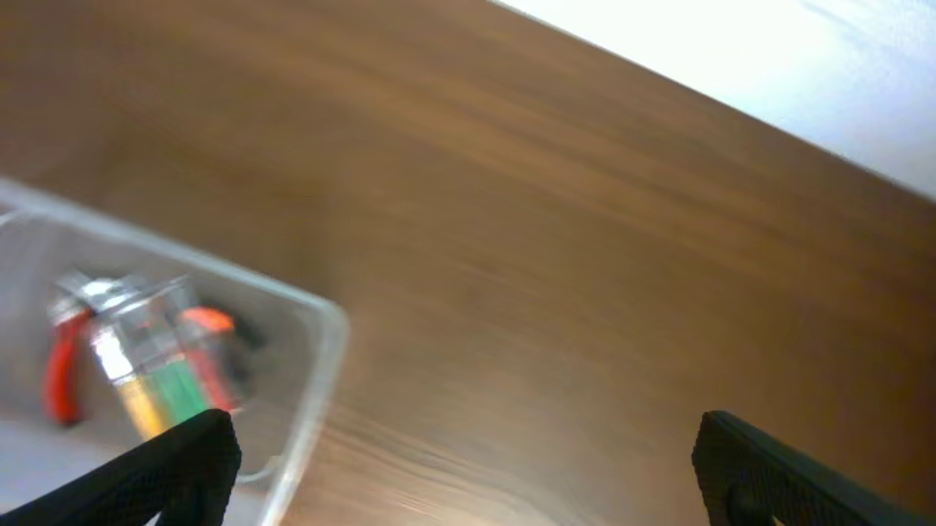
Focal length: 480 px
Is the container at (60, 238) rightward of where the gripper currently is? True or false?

false

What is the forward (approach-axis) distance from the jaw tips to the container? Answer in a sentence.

Ignoring sideways offset, the container is ahead of the fingertips along the approach axis by 0.271 metres.

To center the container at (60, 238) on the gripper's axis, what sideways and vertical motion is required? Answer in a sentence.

The sideways and vertical offset from the gripper's axis to the container at (60, 238) is 0.320 metres to the left and 0.067 metres down.

